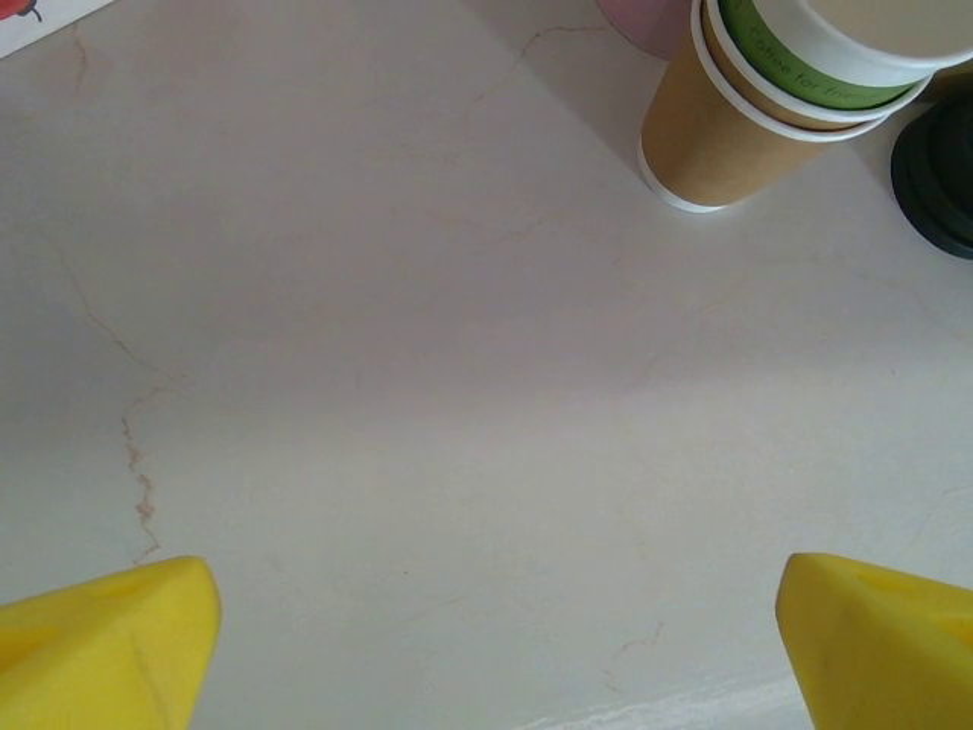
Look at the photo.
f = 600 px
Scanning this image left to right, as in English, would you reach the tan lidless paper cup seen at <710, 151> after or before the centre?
after

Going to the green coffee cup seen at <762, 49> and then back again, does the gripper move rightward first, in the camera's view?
yes

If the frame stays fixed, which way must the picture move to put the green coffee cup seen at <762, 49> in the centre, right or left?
left

